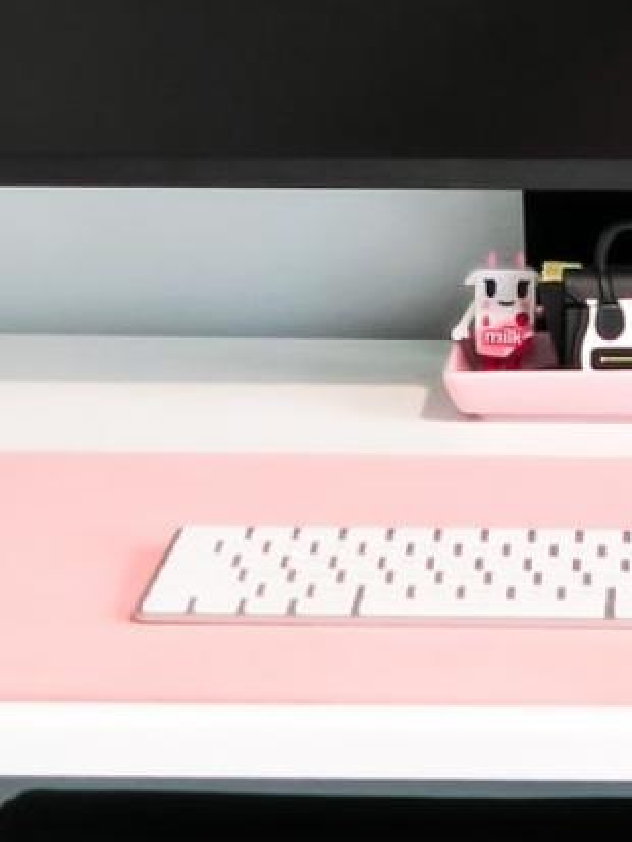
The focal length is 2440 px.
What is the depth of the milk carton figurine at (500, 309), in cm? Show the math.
Edge pixels: (494, 252), (494, 367)
Physical size ≈ 6.3 cm
Size in the image = 367 - 252 = 115 px
Distance = focal length · physical size / size in the image = 2440 · 6.3 / 115 = 133.7 cm
